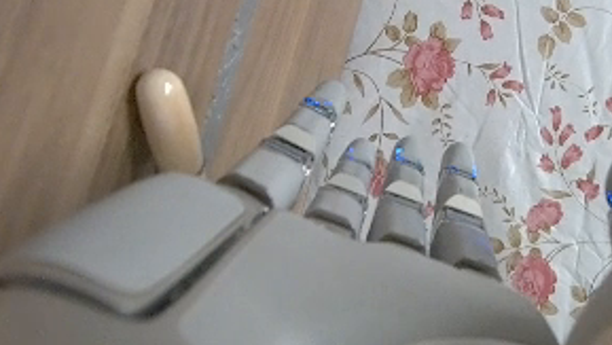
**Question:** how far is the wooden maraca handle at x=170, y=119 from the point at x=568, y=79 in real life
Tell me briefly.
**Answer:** roughly 437 millimeters

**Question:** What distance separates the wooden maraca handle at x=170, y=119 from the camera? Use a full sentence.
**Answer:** The camera is 191 millimeters from the wooden maraca handle at x=170, y=119.

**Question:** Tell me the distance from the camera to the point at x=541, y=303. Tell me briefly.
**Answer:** The camera is 473 millimeters from the point at x=541, y=303.

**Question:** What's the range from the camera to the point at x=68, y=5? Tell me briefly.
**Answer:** I'd estimate 149 millimeters.

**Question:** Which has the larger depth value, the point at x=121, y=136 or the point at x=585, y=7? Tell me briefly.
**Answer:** It would be the point at x=585, y=7.

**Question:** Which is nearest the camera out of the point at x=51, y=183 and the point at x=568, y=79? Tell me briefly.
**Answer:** Closer: the point at x=51, y=183

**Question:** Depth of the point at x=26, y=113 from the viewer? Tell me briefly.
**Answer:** Around 149 millimeters.

